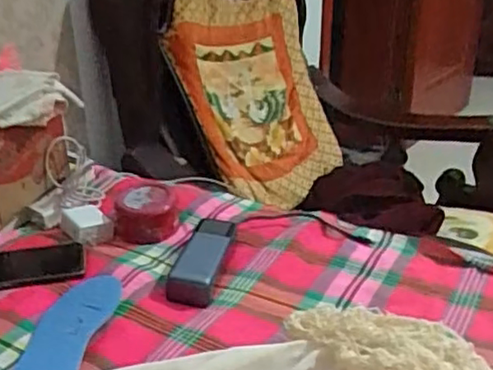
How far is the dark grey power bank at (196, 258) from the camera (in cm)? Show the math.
Endpoints: (214, 219), (183, 304)
True size ≈ 11.5 cm
Apparent size = sqrt((214 - 183)^2 + (304 - 219)^2) = 90 px
Focal length ≈ 630 px
Depth = focal length * true size / apparent size = 630 * 11.5 / 90 = 80.5 cm
